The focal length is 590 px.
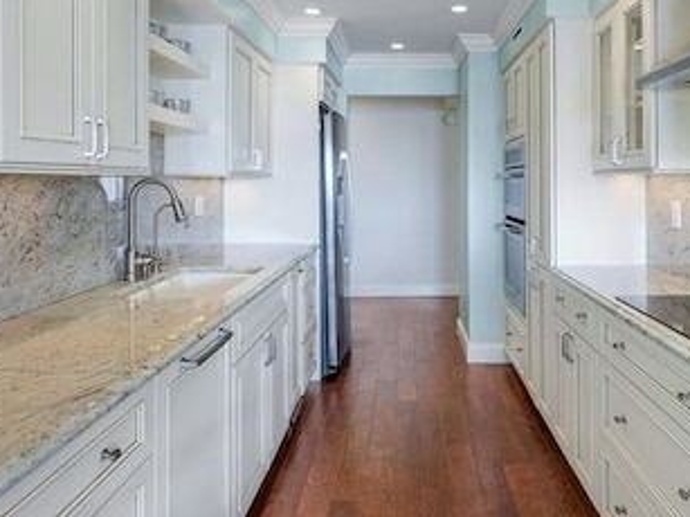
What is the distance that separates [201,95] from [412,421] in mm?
2178

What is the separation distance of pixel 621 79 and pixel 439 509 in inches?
81.8

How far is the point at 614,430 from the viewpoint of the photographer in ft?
7.16

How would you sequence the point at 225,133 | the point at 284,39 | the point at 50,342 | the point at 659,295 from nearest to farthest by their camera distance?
the point at 50,342
the point at 659,295
the point at 225,133
the point at 284,39

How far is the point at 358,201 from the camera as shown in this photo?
708 centimetres

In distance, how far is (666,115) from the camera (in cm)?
224

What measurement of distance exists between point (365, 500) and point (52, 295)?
154 centimetres

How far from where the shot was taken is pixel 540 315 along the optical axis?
3.32 m

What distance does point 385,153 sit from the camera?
22.8 ft

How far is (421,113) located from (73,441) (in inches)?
241

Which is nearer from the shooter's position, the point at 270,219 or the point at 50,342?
the point at 50,342

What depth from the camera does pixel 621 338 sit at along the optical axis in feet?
6.76

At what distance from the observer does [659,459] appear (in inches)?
71.0

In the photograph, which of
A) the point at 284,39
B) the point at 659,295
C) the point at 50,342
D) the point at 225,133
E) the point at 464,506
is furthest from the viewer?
the point at 284,39

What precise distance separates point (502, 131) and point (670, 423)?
3108 millimetres

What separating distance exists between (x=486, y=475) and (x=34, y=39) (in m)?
2.54

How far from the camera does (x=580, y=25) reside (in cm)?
291

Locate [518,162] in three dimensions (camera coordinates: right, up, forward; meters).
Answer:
(1.18, 0.65, 3.83)

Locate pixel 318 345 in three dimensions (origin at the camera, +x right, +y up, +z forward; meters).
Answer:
(-0.15, -0.56, 4.24)

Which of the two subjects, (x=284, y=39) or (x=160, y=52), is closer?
(x=160, y=52)

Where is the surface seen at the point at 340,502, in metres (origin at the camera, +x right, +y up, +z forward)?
(0.01, -1.03, 2.76)

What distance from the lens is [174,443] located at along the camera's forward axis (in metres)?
1.79

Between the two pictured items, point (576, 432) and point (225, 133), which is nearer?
point (576, 432)
